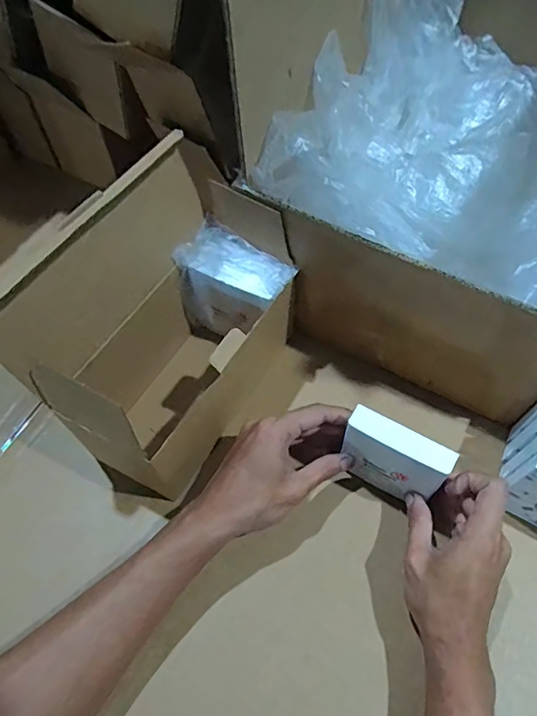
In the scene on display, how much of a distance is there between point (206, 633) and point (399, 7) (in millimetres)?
562

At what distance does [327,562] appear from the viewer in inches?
15.26

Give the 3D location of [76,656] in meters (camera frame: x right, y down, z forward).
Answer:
(-0.124, 0.196, 0.306)

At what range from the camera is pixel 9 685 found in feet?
0.964

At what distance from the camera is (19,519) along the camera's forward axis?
0.417m

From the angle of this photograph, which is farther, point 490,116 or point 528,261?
point 490,116

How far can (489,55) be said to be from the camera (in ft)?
1.609

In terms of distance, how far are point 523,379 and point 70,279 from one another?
1.184 feet

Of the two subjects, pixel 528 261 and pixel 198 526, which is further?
pixel 528 261

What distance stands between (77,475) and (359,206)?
0.330 metres

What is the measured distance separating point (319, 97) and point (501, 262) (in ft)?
0.673

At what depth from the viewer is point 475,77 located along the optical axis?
0.470 metres

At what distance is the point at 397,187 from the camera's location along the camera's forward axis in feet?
1.307

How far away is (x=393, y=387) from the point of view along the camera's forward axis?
1.621ft

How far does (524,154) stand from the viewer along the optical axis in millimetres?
400

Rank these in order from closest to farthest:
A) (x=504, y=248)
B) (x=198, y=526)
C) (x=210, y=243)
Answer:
(x=198, y=526), (x=504, y=248), (x=210, y=243)

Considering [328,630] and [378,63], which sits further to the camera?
[378,63]

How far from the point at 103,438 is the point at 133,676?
0.179 metres

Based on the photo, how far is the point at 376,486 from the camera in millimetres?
401

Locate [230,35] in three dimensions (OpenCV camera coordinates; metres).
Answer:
(-0.020, -0.194, 0.323)

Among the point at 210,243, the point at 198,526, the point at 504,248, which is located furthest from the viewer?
the point at 210,243

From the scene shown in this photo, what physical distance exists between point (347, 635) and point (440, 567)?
0.326ft

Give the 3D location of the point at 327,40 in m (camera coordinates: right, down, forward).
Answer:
(0.050, -0.249, 0.413)
